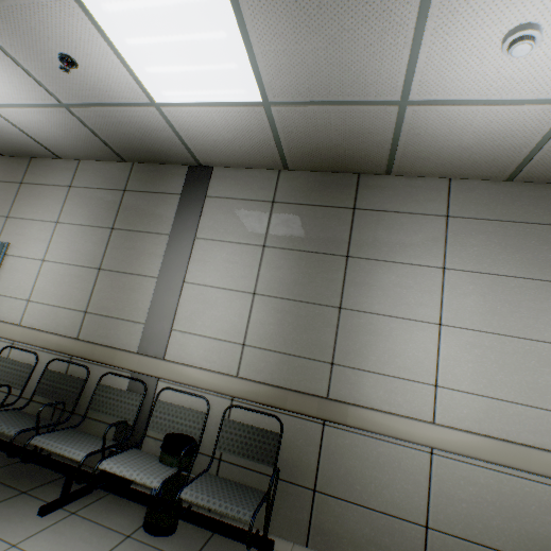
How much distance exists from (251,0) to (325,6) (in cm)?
41

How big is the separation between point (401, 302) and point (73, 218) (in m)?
3.76

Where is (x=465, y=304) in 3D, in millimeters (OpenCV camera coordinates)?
(1566, 228, 2917)

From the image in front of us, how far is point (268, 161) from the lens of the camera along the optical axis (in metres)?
3.42

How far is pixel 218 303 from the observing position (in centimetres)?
334

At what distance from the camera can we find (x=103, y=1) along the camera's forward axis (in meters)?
1.92

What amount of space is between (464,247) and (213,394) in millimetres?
2570

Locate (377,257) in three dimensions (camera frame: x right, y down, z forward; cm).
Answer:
(92, -17, 315)

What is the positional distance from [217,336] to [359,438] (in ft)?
4.89

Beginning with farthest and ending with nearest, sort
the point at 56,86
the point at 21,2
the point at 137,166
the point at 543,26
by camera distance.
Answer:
the point at 137,166
the point at 56,86
the point at 21,2
the point at 543,26

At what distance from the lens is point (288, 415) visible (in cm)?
298

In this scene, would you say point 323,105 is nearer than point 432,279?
Yes

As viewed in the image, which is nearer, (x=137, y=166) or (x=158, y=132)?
(x=158, y=132)

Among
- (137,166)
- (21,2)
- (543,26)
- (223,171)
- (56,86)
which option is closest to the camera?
(543,26)

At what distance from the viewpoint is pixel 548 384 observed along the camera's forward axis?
2.68m

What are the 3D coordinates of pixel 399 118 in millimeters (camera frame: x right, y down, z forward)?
(923, -1180, 2526)

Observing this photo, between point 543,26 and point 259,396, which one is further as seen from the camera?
point 259,396

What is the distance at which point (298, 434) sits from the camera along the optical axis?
2.93 m

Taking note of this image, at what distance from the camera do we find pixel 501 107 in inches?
89.1

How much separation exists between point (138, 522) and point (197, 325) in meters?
1.59

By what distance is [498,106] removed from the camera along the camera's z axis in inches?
88.9

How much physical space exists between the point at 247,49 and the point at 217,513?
11.6 feet

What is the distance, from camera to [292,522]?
110 inches
